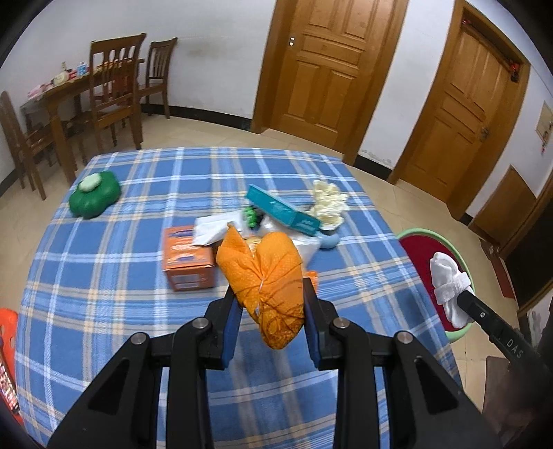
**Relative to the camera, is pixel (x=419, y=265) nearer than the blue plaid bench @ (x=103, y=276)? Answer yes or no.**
no

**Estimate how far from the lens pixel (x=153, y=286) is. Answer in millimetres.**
187 mm

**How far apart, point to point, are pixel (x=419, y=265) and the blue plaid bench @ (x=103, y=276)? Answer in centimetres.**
59.7 cm

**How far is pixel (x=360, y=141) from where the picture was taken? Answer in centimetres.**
157.7 cm

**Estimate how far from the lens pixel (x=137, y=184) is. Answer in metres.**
0.287 m

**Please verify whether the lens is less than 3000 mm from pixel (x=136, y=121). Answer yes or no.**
yes

